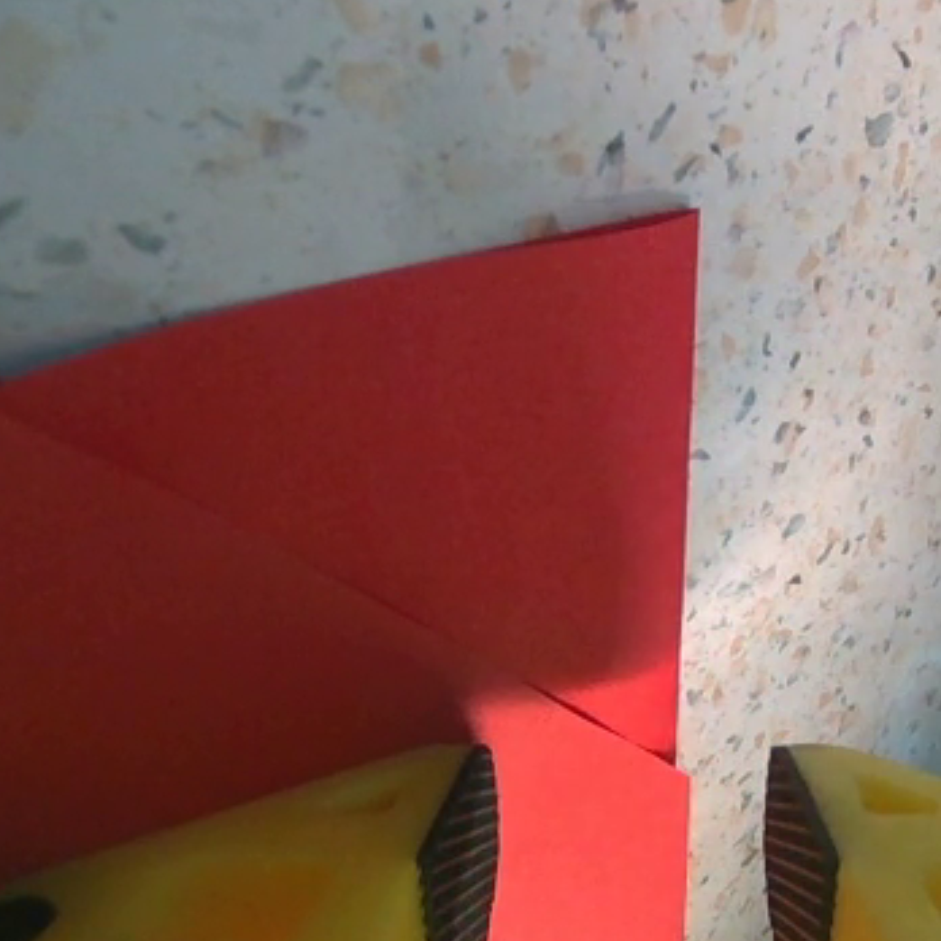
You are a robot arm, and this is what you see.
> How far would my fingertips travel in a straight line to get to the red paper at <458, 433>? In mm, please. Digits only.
38
